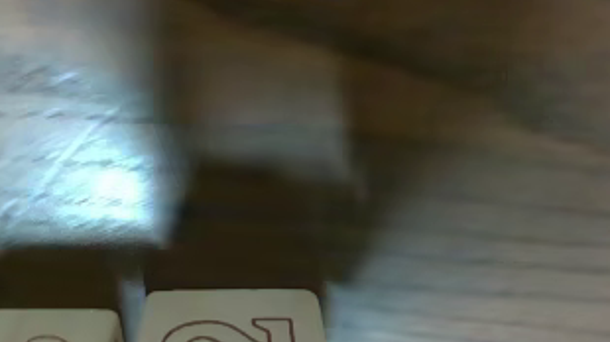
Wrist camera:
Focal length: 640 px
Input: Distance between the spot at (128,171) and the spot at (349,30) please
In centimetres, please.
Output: 3.9
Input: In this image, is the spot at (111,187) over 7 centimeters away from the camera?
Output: Yes.
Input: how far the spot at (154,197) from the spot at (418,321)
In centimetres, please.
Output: 5.1
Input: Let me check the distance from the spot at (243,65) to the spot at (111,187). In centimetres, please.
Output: 2.9
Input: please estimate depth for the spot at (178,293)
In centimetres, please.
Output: 10.6
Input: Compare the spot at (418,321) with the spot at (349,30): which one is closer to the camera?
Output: spot at (349,30)
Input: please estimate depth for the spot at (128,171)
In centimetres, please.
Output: 9.9
